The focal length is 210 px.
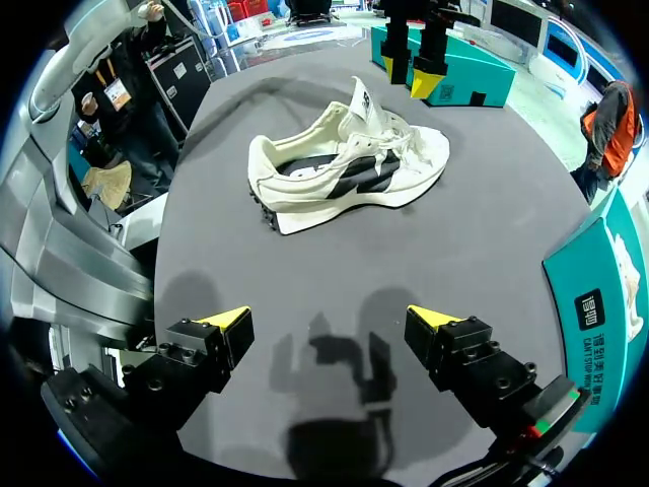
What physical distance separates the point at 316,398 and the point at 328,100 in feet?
1.800

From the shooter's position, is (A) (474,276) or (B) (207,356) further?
(A) (474,276)

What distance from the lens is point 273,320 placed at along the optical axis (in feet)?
0.767

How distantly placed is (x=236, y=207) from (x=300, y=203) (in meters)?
0.139

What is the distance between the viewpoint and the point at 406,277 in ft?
0.786

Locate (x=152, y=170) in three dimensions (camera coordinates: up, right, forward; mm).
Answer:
(359, -1012, 888)

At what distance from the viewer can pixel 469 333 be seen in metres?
0.064

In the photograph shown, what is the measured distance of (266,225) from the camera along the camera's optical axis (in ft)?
0.966

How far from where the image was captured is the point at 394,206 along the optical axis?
0.283 meters

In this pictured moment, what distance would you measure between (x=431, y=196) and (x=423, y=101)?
0.965ft

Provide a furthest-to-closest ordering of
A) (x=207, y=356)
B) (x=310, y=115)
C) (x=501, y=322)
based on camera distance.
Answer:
(x=310, y=115) > (x=501, y=322) > (x=207, y=356)

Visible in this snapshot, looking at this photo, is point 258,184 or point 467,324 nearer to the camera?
point 467,324

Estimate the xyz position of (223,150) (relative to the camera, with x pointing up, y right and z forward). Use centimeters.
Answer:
(17.6, -22.4, 39.4)

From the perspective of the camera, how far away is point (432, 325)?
0.275ft

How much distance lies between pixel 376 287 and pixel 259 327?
0.147 meters

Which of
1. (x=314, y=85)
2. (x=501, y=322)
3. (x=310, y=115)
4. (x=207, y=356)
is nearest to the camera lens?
(x=207, y=356)

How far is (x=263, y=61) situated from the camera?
234.0cm

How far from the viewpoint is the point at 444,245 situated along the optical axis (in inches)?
9.86

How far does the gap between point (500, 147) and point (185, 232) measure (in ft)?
2.090

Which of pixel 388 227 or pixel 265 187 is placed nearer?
pixel 265 187

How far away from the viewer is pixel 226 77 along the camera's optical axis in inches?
26.65

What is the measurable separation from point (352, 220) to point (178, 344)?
246mm

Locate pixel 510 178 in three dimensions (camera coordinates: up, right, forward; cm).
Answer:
(10.4, 34.0, 28.6)
